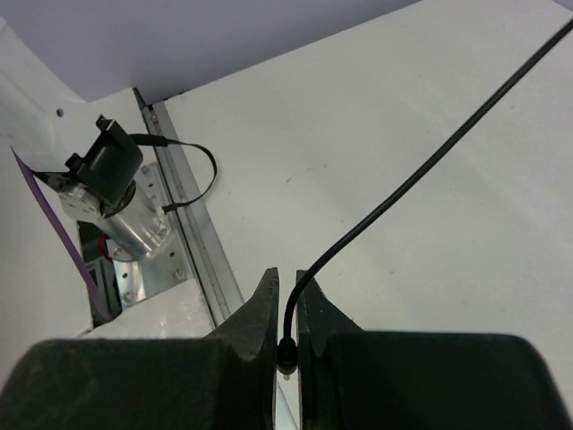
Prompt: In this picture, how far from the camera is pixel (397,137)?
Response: 49.5 cm.

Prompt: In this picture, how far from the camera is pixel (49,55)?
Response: 51.9 cm.

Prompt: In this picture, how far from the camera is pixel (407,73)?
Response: 56.0 cm.

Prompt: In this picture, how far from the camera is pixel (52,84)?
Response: 27.6 cm.

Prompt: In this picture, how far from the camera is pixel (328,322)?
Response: 8.6 cm.

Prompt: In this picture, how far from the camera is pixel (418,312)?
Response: 36.7 cm.

